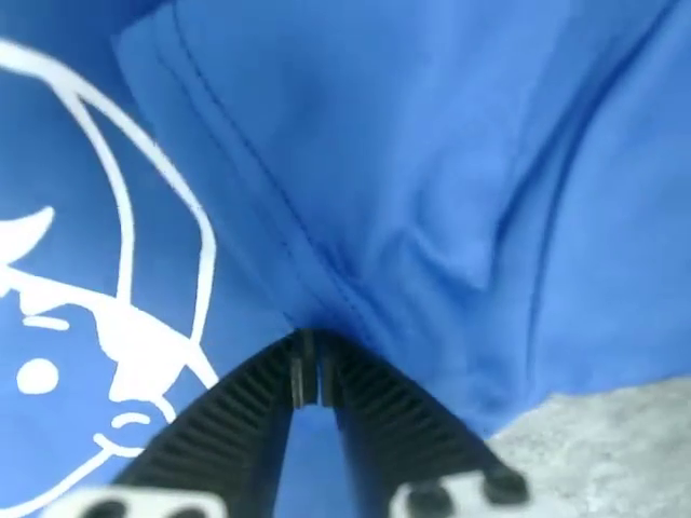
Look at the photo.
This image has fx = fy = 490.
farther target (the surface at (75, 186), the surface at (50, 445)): The surface at (50, 445).
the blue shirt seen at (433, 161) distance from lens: 4.4 inches.
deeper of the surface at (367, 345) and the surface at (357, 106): The surface at (367, 345).
